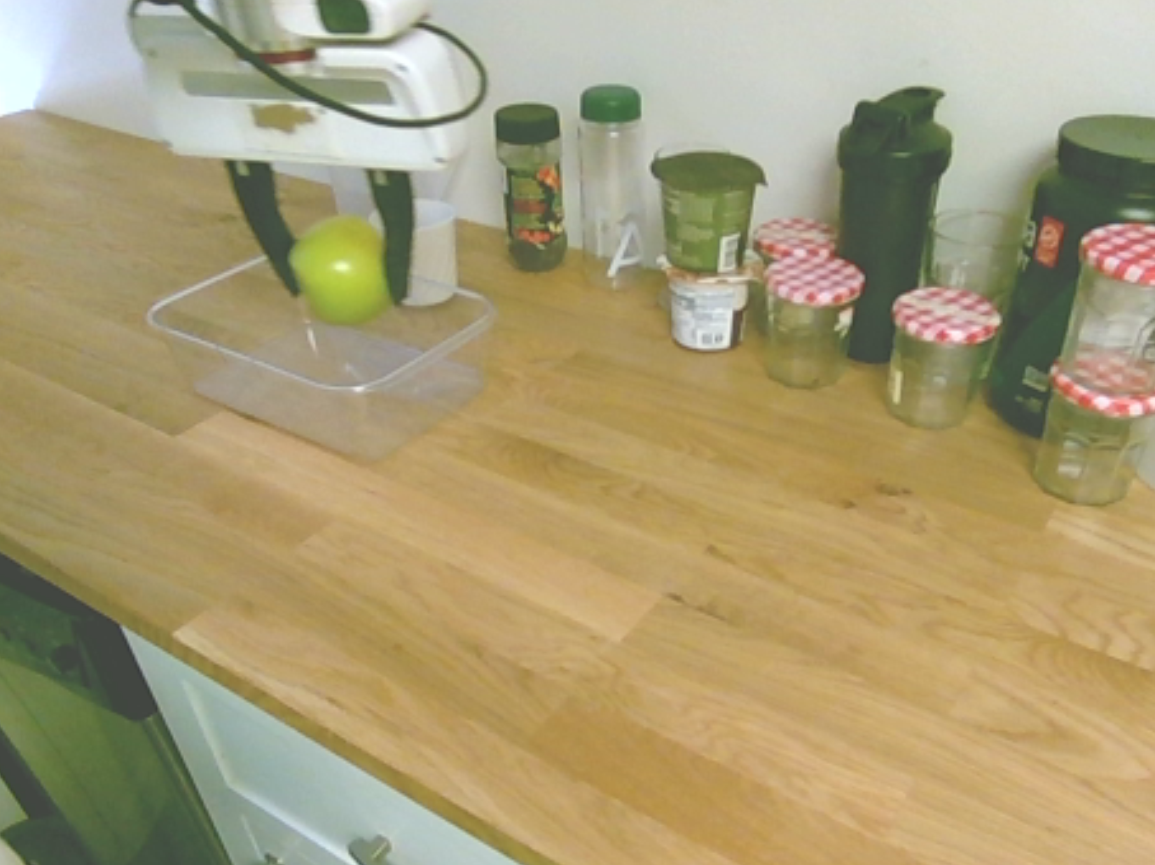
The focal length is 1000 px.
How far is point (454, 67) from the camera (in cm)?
59.3
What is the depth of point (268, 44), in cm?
56.5
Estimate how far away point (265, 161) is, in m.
0.643
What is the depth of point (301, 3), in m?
0.541
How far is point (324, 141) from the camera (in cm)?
61.0
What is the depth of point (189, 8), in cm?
59.1
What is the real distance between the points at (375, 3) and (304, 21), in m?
0.042
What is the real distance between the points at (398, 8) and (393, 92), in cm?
5.1
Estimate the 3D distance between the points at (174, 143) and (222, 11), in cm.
11.7
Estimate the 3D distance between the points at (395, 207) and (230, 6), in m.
0.138
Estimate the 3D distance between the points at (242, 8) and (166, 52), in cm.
8.6
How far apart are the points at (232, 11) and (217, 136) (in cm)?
9.7
